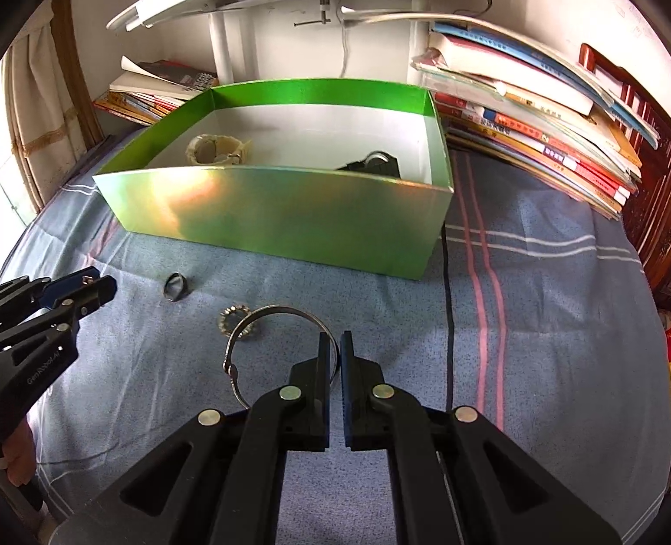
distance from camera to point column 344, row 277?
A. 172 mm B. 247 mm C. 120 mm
A

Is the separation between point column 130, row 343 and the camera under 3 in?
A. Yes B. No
B

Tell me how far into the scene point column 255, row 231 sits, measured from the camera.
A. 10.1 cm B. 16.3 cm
B

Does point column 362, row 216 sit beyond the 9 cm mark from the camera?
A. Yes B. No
A

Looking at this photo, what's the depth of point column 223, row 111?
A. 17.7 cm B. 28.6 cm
B

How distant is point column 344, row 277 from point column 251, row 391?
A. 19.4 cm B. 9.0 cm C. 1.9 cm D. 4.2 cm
B

